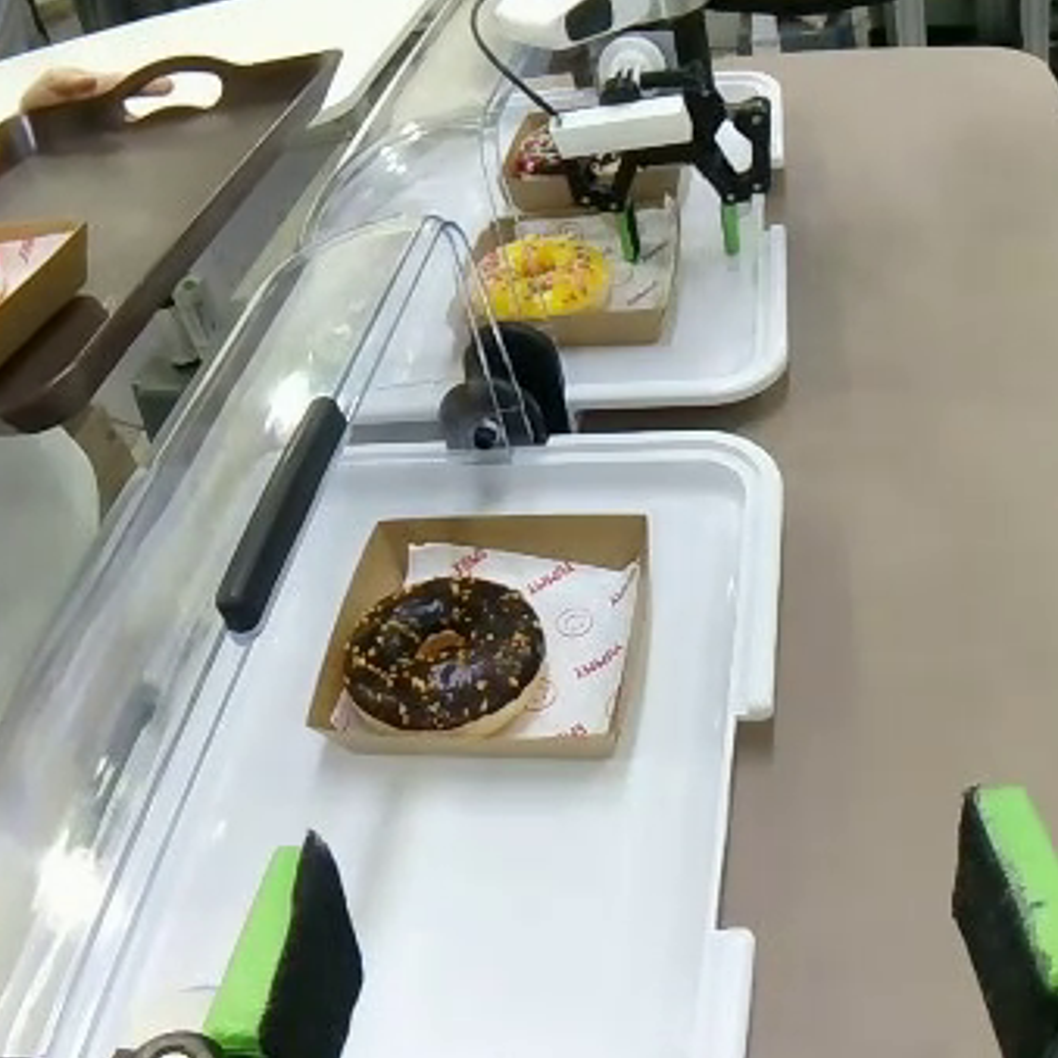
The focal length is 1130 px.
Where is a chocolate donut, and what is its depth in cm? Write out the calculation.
Position in the image: (444, 660)
Edge pixels: (347, 656), (544, 656)
Size in the image = 544 - 347 = 197 px
True size: about 9.0 cm
Depth = focal length * true size / size in the image = 1130 * 9.0 / 197 = 51.6 cm
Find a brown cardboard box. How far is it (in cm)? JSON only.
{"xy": [585, 541], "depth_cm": 55.8}
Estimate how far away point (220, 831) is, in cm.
49.0
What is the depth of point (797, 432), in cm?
62.0
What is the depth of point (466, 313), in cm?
61.3
